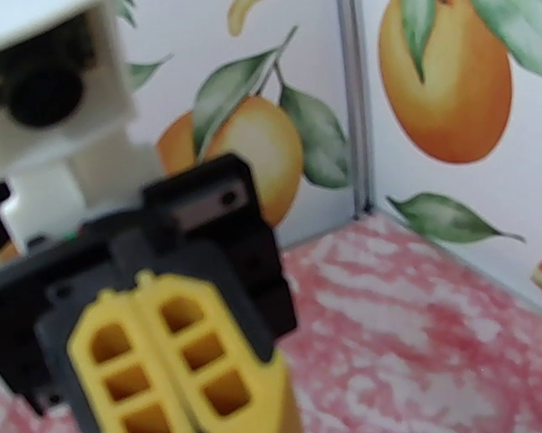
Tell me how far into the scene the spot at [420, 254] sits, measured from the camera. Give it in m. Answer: 0.840 m
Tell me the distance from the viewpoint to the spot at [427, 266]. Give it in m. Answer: 0.806 m
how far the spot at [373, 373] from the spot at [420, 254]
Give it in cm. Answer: 26.7 cm
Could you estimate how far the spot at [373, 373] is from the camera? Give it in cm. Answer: 63.2 cm
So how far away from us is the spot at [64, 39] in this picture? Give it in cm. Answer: 10.5 cm
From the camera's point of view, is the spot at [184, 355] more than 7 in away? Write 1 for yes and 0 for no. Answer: 0
